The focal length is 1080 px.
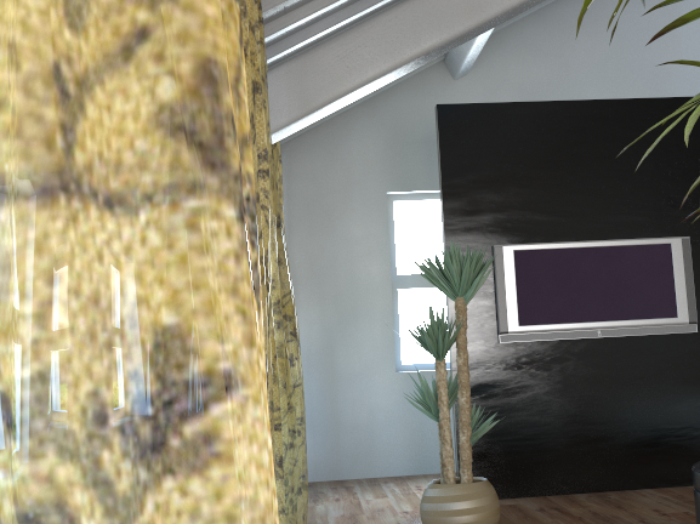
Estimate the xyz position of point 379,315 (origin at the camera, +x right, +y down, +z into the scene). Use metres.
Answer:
(0.24, 0.43, 8.72)

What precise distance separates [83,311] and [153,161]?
3406 millimetres

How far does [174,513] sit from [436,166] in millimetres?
7041

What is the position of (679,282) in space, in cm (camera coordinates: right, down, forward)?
(220, 14, 709)

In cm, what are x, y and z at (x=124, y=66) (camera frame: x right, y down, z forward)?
(-269, -234, 1286)

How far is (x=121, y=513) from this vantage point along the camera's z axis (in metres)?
11.8

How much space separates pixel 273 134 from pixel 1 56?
7.07m

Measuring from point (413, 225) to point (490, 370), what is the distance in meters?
2.17

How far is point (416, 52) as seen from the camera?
5566 millimetres

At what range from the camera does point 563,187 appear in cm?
717

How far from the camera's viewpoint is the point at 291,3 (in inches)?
221

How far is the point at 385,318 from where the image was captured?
28.6 feet

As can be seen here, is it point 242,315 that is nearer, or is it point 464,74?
point 464,74

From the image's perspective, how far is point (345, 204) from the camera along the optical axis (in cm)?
878

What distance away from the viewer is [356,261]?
8.75 meters

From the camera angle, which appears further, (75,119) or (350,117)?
(75,119)

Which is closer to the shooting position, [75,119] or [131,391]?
[75,119]

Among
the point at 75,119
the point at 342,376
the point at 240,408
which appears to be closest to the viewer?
the point at 342,376

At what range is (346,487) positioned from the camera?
26.7 ft

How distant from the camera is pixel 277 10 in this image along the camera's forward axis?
5.60 meters

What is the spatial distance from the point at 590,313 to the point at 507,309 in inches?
21.7

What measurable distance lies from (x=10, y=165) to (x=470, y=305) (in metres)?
5.09

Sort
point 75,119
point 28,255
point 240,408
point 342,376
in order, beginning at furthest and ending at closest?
point 28,255 → point 240,408 → point 75,119 → point 342,376
